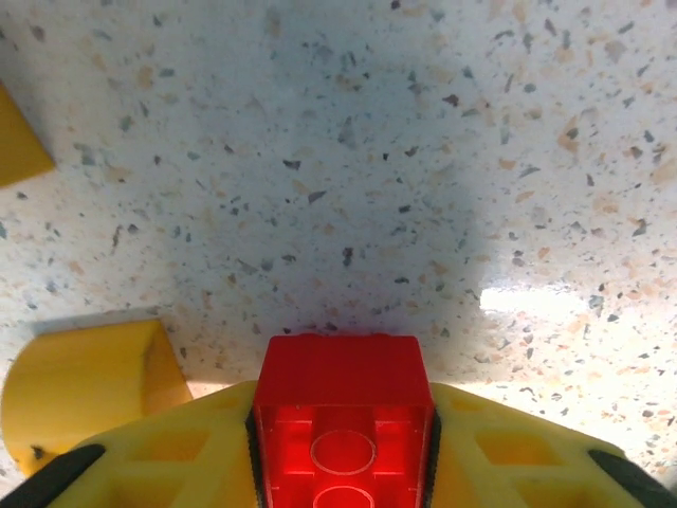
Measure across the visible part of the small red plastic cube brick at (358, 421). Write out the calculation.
True size ≈ 3.1 cm
Opposite edges: (256, 421), (431, 421)
Size in pixels = 431 − 256 = 175 px
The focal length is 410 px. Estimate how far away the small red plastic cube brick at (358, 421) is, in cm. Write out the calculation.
Distance = focal length × true size ÷ size in pixels = 410 × 3.1 ÷ 175 = 7.3 cm
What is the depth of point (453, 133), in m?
0.075
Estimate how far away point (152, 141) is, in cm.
7.7
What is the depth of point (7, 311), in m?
0.093
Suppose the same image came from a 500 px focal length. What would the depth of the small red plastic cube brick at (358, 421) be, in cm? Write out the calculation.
Distance = focal length × true size ÷ size in pixels = 500 × 3.1 ÷ 175 = 8.9 cm
